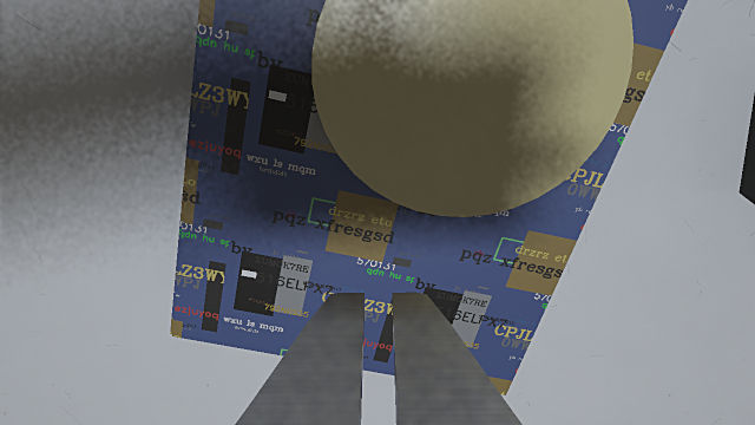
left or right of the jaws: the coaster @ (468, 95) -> Right.
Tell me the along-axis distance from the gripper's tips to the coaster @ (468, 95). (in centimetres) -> 5.1 cm.
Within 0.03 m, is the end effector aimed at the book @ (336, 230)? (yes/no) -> Yes.
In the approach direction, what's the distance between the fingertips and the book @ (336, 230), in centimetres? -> 5.5 cm.
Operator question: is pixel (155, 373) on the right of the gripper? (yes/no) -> No.
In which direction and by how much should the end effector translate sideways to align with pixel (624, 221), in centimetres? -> Right 9.7 cm.
